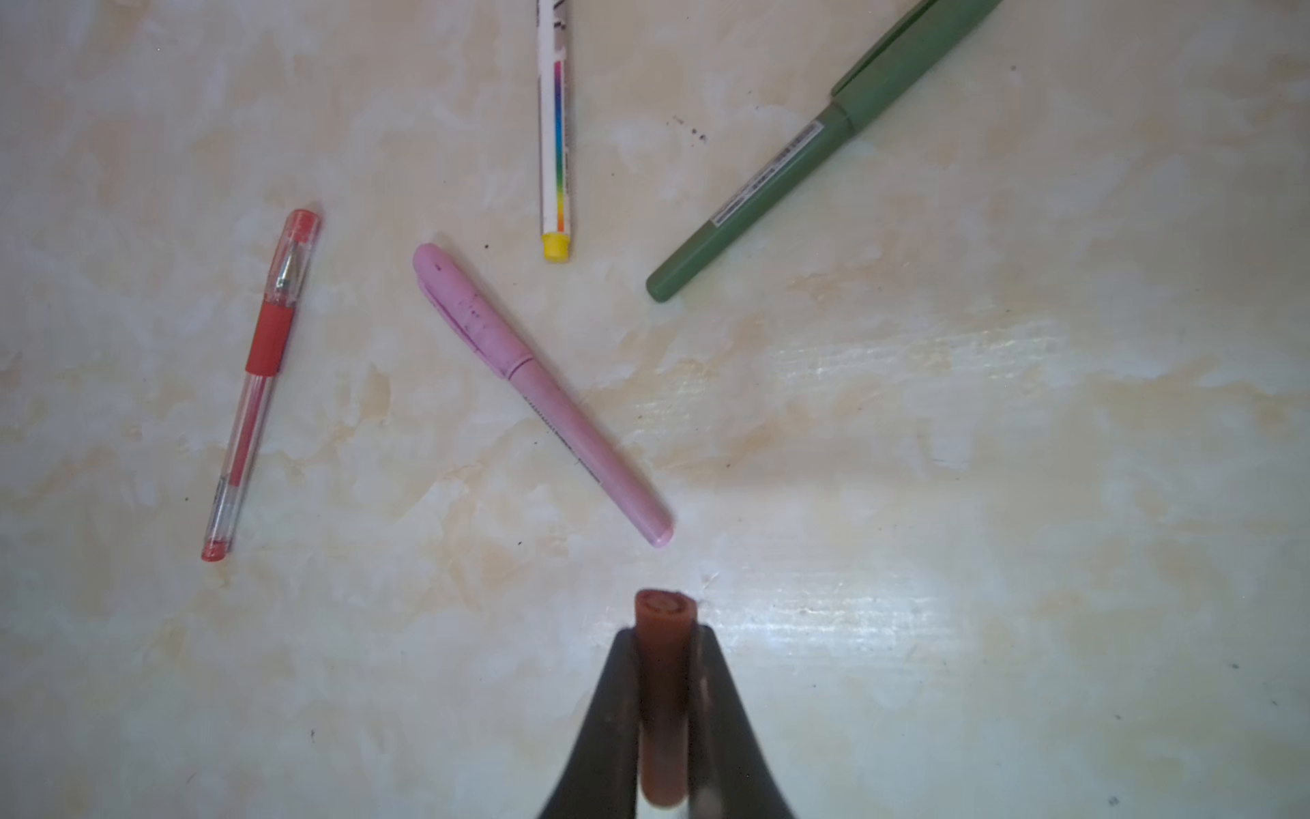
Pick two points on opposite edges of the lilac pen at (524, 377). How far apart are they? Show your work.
Real size: about 13.7 cm
Edges: (415, 252), (668, 541)
Size in the image = sqrt((668 - 415)^2 + (541 - 252)^2) = 384 px
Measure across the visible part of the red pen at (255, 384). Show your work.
Real size: about 15.1 cm
Edges: (206, 561), (305, 210)
Size in the image = sqrt((305 - 206)^2 + (561 - 210)^2) = 365 px
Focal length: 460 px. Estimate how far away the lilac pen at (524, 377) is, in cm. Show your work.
Distance = focal length * real size / size in the image = 460 * 13.7 / 384 = 16.4 cm
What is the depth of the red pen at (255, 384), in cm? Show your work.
Distance = focal length * real size / size in the image = 460 * 15.1 / 365 = 19.0 cm
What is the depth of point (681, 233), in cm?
16.5
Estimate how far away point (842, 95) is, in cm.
14.4
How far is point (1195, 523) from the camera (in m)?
0.140
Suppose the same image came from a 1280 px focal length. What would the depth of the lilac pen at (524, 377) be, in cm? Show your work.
Distance = focal length * real size / size in the image = 1280 * 13.7 / 384 = 45.7 cm
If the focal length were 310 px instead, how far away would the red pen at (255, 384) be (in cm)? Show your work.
Distance = focal length * real size / size in the image = 310 * 15.1 / 365 = 12.8 cm
